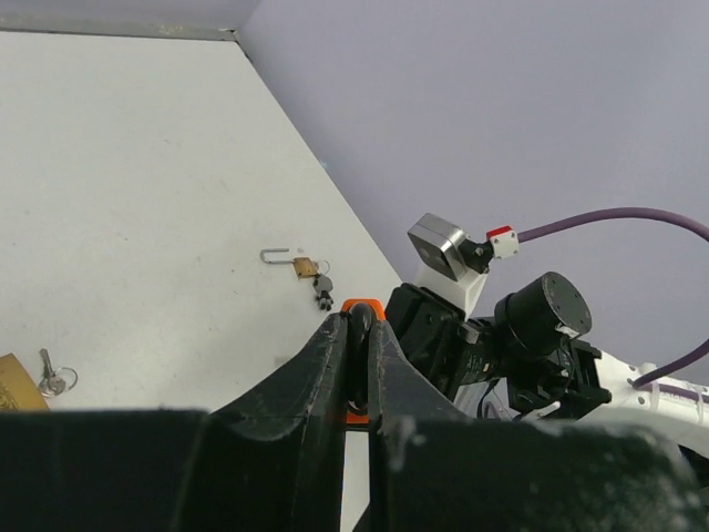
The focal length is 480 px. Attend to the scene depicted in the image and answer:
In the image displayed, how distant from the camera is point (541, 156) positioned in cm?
73.6

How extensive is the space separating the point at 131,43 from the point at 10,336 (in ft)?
1.507

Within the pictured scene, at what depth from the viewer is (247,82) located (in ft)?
2.748

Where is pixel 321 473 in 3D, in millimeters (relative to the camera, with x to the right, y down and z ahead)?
(-5, 34, 79)

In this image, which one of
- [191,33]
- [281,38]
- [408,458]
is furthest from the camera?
[281,38]

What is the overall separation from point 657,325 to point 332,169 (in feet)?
2.012

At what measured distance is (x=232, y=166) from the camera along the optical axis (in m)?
0.712

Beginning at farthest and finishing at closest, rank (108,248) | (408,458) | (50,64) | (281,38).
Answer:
(281,38) → (50,64) → (108,248) → (408,458)

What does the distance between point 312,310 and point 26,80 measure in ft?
1.423

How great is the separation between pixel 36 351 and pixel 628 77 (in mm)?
774

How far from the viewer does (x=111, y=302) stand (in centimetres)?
49.7

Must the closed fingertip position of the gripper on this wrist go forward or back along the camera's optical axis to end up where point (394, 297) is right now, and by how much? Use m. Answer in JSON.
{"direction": "forward", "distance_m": 0.219}

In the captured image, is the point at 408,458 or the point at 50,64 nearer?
the point at 408,458

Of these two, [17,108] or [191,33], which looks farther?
[191,33]

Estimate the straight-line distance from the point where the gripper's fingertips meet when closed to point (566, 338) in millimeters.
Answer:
283

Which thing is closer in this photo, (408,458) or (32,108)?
(408,458)

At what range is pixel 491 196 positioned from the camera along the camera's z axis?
794 mm

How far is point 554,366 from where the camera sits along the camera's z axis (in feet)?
1.305

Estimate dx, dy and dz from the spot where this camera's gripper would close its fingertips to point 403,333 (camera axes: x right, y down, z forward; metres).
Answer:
(0.036, 0.032, 0.212)

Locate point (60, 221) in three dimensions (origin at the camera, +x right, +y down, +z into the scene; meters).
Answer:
(-0.301, -0.046, 0.502)

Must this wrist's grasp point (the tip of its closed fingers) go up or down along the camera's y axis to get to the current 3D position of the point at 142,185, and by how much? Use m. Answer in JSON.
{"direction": "up", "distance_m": 0.116}

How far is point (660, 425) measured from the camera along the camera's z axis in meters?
0.437

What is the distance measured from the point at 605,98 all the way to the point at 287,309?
540mm

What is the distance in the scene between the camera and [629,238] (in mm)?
716

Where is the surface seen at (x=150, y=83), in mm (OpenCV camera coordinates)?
(-284, -253, 679)

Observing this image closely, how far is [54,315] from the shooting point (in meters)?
0.455

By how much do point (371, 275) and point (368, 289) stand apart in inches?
1.34
